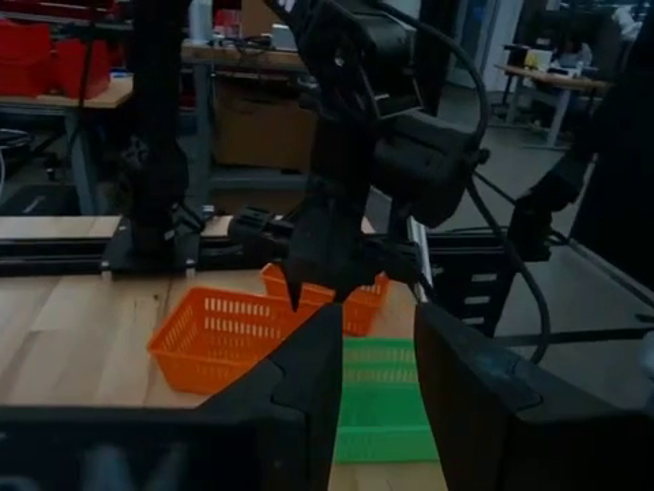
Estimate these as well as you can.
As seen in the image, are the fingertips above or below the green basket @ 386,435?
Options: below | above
above
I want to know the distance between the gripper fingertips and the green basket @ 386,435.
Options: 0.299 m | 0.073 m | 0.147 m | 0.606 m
0.299 m
